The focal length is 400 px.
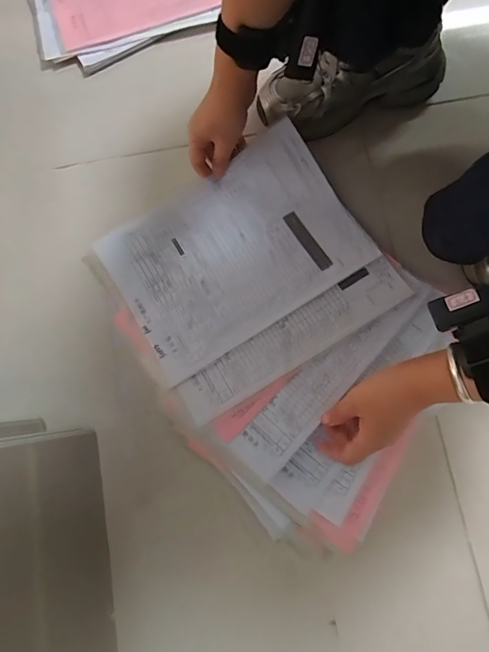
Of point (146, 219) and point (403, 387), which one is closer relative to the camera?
point (403, 387)

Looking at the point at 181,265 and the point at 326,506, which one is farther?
the point at 181,265

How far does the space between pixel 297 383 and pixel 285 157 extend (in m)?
0.285

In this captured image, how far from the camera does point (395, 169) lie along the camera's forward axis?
53.6 centimetres

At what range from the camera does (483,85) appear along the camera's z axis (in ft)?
1.916

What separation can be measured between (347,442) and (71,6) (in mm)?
716

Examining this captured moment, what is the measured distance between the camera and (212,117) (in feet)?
1.433

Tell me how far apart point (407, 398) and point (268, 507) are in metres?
0.204

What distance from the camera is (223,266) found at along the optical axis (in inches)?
20.12

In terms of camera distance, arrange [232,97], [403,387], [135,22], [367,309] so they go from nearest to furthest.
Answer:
[403,387] < [232,97] < [367,309] < [135,22]

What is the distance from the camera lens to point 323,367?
0.463m

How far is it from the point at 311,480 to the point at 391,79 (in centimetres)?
50.2

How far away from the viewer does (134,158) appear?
557mm

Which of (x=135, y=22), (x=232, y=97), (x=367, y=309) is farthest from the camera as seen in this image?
(x=135, y=22)

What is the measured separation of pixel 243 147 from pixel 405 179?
219mm

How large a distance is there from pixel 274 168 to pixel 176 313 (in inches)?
8.86

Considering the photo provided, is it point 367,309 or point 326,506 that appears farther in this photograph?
point 367,309

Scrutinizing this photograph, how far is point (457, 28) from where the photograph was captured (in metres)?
0.557

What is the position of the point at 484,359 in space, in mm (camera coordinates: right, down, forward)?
(186, 26, 310)

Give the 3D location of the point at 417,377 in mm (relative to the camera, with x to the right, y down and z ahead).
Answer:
(151, 45, 346)

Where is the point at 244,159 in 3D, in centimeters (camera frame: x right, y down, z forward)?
(0.0, -21.4, 51.2)

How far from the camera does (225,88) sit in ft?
1.350

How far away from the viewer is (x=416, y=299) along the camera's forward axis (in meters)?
0.474
